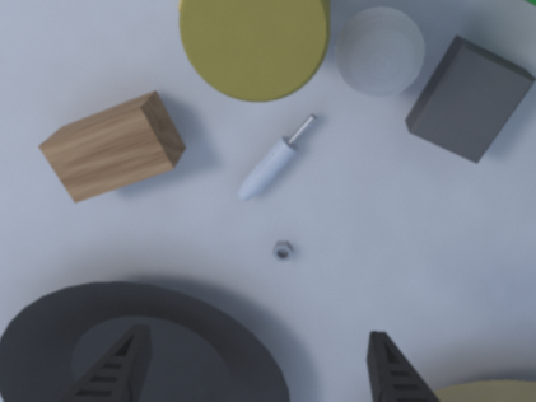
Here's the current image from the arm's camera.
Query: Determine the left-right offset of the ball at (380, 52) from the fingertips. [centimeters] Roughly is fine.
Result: 4 centimeters to the right
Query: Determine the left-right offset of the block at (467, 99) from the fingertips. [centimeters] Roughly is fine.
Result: 8 centimeters to the right
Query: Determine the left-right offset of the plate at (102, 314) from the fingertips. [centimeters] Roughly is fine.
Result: 10 centimeters to the left
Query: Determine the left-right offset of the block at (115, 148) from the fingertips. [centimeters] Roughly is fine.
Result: 7 centimeters to the left
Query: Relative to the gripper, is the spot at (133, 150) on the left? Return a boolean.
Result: True
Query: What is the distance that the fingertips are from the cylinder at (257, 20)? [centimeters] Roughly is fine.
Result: About 9 centimeters
